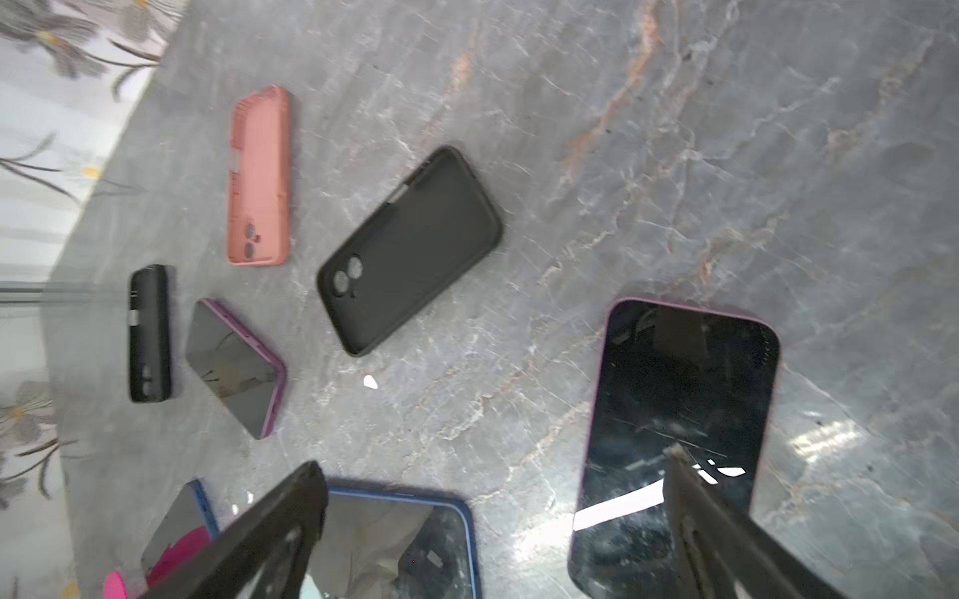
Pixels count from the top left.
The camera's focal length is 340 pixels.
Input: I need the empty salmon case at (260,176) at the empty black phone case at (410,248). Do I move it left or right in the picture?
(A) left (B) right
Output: B
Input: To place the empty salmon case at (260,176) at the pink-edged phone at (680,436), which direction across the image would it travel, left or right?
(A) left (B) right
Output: B
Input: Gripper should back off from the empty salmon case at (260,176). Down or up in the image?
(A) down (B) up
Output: A
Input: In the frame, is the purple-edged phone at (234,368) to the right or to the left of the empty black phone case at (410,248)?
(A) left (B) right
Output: A
